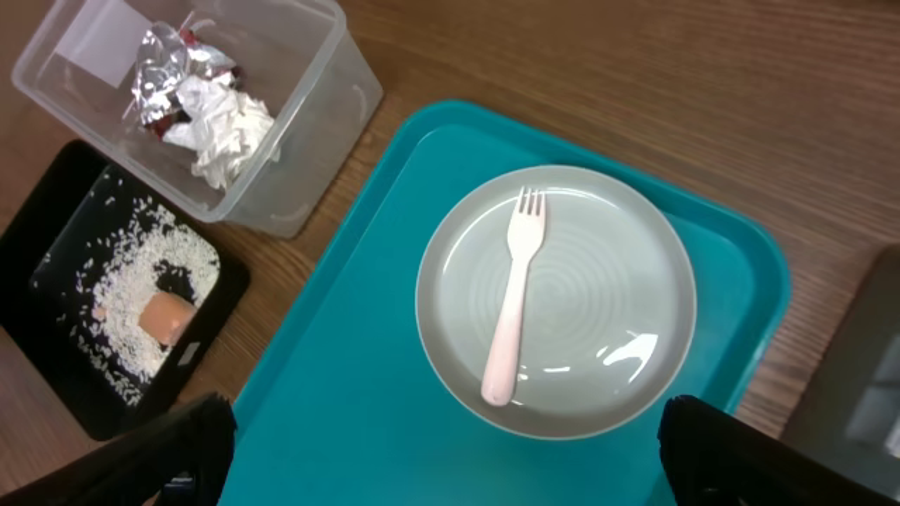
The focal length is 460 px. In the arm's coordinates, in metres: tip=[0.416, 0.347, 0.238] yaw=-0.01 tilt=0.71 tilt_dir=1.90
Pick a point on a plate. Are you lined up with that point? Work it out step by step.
Plate: pixel (611, 295)
Where the gripper would land if it went straight down: (539, 380)
Error right in the image: about 0.050 m
Error up in the image: about 0.058 m
Image right, in the arm's axes = (cos(yaw), sin(yaw)) = (cos(-0.01), sin(-0.01)) = (1.000, -0.010)
Image up, in the arm's axes = (-sin(yaw), cos(yaw)) = (0.010, 1.000)
Move = error right * image right + error up * image up = 0.050 * (1.000, -0.010) + 0.058 * (0.010, 1.000) = (0.051, 0.058) m
Target = tip + move = (0.416, 0.347) + (0.051, 0.058) = (0.467, 0.405) m
Distance to move = sqrt(0.051^2 + 0.058^2) = 0.077 m
Lined up (within 0.02 m)? 0.077 >= 0.02, so no
